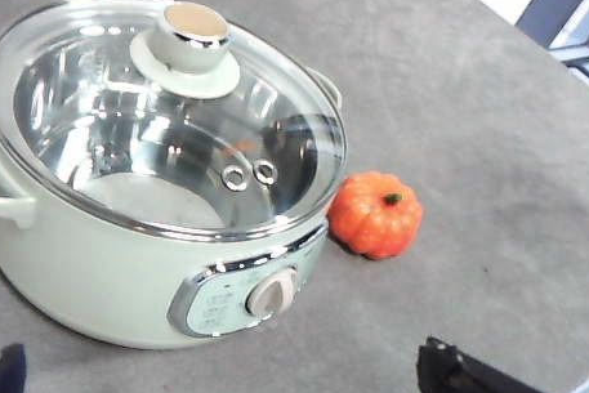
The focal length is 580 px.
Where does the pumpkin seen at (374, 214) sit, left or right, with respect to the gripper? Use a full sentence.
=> With respect to the fingers, the pumpkin seen at (374, 214) is located on the right.
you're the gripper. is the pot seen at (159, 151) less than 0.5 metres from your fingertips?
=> yes
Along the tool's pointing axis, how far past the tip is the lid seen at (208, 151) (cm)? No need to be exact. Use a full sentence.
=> The gripper's remaining advance to be level with the lid seen at (208, 151) is 38 centimetres.
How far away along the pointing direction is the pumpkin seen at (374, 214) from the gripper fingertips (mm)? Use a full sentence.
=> The forward distance from the fingertips along the gripper's pointing direction to the pumpkin seen at (374, 214) is 367 millimetres.
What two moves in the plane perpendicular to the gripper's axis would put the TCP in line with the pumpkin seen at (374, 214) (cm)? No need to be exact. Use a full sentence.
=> It's 13 centimetres right and 8 centimetres down in the gripper's frame.
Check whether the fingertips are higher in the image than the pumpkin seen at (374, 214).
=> No.
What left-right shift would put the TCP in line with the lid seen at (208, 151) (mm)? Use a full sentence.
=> Relative to the jaws, the side-to-side position of the lid seen at (208, 151) is 14 millimetres left.
